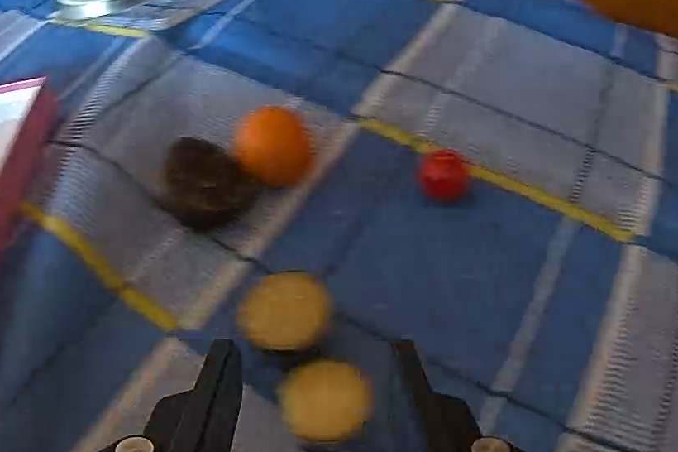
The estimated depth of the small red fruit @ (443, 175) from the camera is 244 millimetres.
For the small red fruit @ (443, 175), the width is 26 millimetres.
